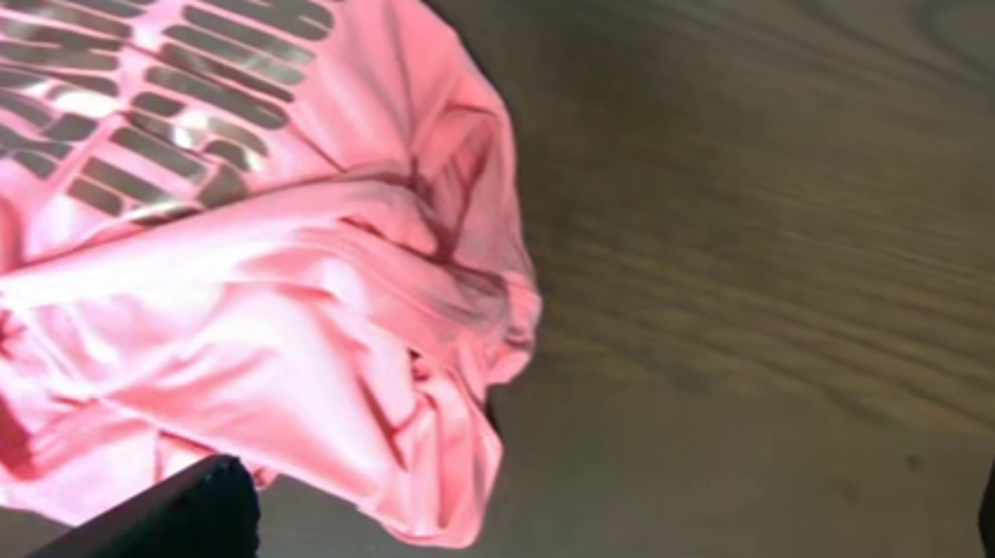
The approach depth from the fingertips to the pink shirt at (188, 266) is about 19 centimetres.
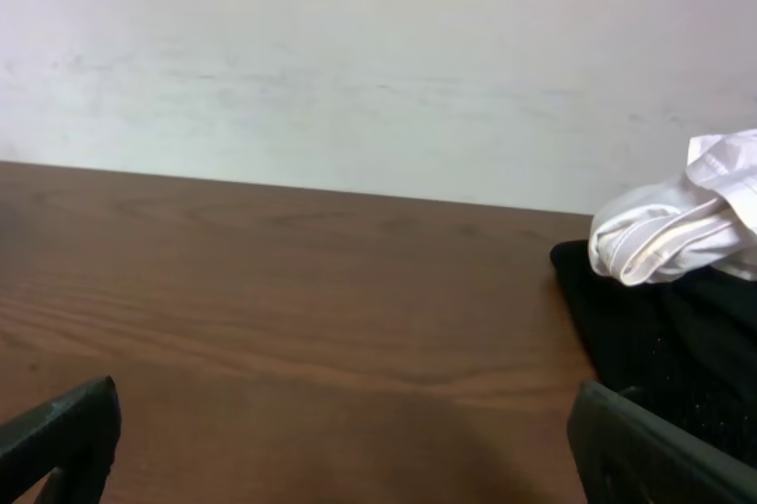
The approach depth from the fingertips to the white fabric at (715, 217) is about 19 centimetres.
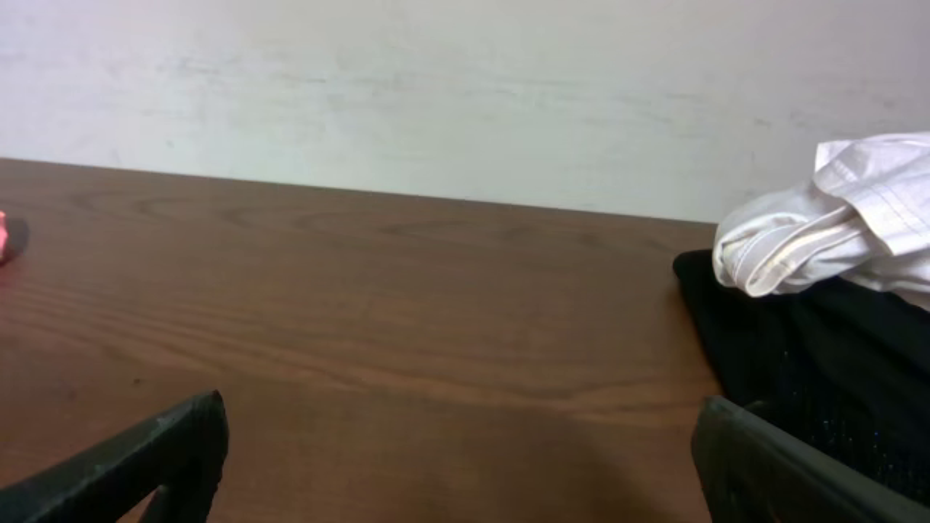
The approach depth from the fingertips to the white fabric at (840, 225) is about 19 centimetres.
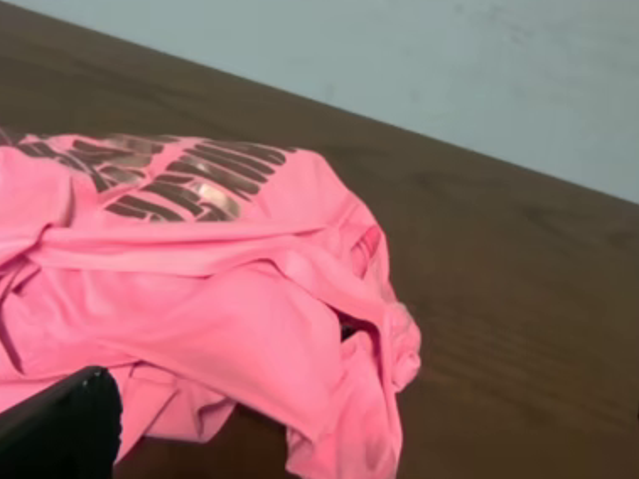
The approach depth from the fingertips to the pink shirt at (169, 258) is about 18 centimetres.
